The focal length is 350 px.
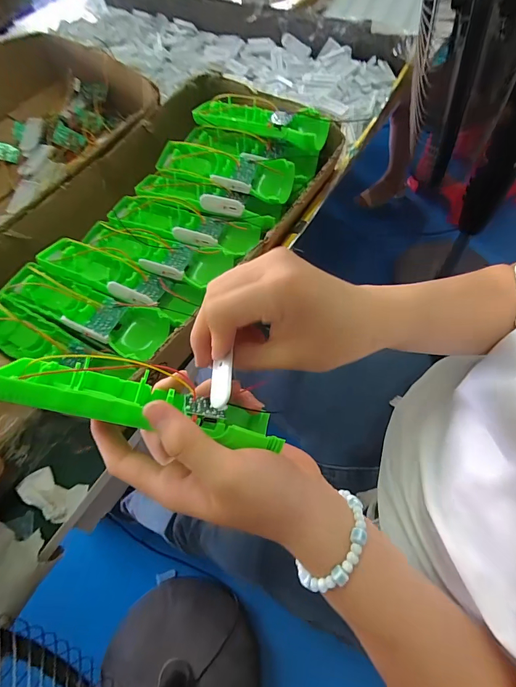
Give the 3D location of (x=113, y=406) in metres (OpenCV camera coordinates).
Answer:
(-0.079, 0.034, 0.202)

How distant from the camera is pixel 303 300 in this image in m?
0.192

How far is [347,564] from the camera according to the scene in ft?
0.695

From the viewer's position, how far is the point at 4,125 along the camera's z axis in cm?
53.0

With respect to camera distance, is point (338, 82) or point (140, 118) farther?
point (338, 82)

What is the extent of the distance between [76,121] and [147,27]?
1.379 ft

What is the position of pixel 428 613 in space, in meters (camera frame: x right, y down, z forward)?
(0.120, 0.187, 0.243)

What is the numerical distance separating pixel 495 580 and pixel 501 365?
0.546ft

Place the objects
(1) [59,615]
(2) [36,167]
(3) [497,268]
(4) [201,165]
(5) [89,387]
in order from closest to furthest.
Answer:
(5) [89,387], (3) [497,268], (4) [201,165], (2) [36,167], (1) [59,615]

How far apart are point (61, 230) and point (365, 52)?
569 mm

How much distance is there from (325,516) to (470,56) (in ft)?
1.311

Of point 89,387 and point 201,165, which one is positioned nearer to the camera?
point 89,387

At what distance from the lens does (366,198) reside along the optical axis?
149.4 cm

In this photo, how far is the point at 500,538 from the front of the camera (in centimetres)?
26.8

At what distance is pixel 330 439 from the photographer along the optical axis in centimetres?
45.9

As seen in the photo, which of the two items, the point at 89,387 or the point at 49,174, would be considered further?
the point at 49,174

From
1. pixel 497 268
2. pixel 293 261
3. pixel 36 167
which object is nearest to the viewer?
pixel 293 261

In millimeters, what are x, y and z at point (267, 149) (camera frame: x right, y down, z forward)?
(14, -232, 413)

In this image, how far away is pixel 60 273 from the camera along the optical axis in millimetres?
357

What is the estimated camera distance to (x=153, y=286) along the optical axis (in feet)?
1.164

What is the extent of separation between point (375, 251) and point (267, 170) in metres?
1.054

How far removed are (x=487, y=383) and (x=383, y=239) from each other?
1183 millimetres

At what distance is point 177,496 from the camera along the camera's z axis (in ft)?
0.660
